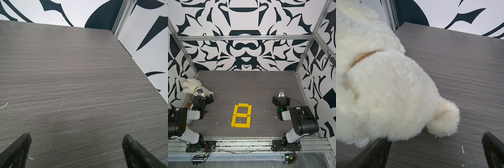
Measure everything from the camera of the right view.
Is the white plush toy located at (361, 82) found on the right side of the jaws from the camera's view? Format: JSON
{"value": false}
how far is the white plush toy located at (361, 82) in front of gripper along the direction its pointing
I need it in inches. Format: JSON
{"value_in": 0.6}
